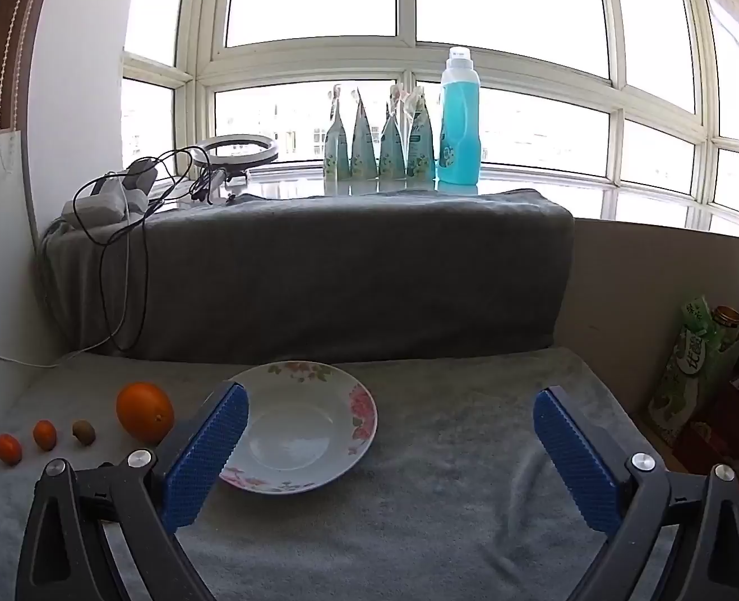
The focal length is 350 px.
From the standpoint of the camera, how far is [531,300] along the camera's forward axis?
0.430 meters

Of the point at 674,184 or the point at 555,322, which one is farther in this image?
the point at 674,184

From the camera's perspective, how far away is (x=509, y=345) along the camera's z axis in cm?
46.2

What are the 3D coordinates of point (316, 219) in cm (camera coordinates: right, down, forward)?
(-6.2, -9.3, 38.9)

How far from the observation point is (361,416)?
0.322 m

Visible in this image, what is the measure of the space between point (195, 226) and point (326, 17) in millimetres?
976

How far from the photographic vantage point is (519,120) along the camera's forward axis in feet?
3.466

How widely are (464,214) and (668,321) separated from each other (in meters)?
0.498

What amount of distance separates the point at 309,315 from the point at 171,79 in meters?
0.946

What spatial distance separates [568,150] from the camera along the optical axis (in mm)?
1092

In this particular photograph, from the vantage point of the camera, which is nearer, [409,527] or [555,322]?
[409,527]

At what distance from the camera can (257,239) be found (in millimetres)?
392

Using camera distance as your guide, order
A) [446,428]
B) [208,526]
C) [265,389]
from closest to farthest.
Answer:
[208,526]
[446,428]
[265,389]

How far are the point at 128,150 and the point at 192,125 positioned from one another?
0.322 m

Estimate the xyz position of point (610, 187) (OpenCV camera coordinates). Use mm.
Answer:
(899, -417, 1013)

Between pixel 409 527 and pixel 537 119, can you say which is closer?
pixel 409 527

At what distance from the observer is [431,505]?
0.249 m

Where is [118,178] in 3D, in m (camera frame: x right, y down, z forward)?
(-0.400, -0.186, 0.415)

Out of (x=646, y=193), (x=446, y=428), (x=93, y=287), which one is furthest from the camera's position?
(x=646, y=193)

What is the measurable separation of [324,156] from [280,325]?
1.519 feet

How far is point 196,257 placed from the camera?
1.294ft

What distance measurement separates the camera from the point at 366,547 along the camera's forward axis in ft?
0.705

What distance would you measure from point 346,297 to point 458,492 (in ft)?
0.861
